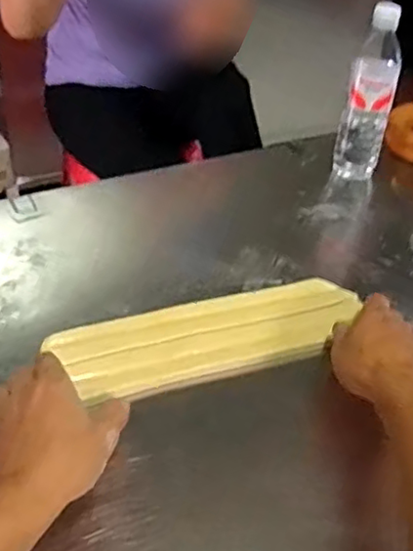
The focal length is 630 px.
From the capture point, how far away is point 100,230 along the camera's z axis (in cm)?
98.3

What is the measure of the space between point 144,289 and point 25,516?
24.40 inches

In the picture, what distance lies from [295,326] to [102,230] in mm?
437

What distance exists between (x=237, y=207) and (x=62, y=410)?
1.923 ft

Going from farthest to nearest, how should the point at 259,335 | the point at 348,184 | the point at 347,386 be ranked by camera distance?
the point at 348,184 > the point at 259,335 > the point at 347,386

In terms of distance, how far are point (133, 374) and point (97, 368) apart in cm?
3.3

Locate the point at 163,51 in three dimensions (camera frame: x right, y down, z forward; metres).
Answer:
(-0.094, -0.494, 1.389)

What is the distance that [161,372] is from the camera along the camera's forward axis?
0.598 m

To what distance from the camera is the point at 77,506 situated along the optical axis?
48.3 centimetres

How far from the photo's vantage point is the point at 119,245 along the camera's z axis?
992mm

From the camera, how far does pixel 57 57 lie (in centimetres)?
147.1

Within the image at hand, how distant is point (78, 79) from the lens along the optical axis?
4.881 feet

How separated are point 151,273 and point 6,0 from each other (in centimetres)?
57.8

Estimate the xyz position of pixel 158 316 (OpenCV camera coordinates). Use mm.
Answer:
(-49, 41, 651)

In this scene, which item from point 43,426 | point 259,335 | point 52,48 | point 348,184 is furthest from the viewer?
point 52,48

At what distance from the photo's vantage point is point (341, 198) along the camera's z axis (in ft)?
3.018

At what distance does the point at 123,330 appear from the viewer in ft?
2.047

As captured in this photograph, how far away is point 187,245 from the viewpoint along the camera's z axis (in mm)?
992

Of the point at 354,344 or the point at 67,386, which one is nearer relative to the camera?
the point at 67,386

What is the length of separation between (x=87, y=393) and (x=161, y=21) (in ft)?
3.387

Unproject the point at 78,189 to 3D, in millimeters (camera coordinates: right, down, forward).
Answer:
(-194, -132, 968)

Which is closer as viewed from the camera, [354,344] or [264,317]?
[354,344]

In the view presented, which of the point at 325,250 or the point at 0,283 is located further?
the point at 325,250
